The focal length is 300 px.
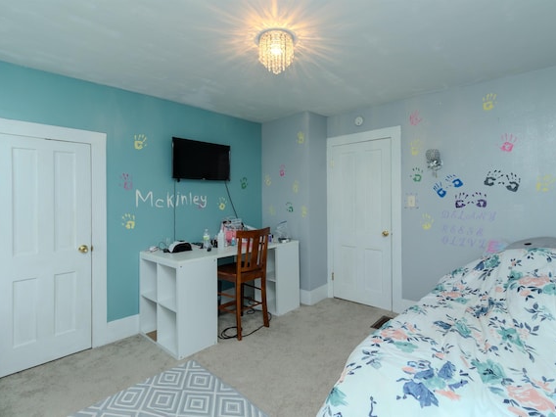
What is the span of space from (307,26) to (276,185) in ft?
7.60

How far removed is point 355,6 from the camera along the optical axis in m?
1.66

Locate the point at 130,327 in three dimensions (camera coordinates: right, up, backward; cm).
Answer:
(-141, -114, -292)

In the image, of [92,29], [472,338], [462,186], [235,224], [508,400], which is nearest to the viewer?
[508,400]

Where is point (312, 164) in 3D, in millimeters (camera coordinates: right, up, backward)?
(425, 531, -3707)

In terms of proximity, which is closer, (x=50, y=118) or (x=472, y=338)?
(x=472, y=338)

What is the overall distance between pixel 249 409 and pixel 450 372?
4.17 feet

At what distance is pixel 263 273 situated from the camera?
3100 millimetres

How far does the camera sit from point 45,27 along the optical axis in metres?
1.86

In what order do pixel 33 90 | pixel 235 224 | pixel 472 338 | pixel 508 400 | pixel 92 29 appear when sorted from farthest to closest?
pixel 235 224 > pixel 33 90 > pixel 92 29 > pixel 472 338 > pixel 508 400

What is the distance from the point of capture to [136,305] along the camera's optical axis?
296cm

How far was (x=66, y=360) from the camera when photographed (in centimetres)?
248

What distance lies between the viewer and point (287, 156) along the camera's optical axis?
388 cm

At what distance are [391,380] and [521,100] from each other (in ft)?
8.85

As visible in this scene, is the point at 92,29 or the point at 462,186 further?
the point at 462,186

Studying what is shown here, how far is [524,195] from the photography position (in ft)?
8.44

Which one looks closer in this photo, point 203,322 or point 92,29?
point 92,29

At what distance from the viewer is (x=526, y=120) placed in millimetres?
2559

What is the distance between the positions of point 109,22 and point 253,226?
269 centimetres

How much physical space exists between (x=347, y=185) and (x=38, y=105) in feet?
10.2

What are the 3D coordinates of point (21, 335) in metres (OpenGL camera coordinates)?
(-1.97, -0.97, -2.35)

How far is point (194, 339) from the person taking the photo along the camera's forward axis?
2.60m

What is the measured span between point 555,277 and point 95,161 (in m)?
3.46
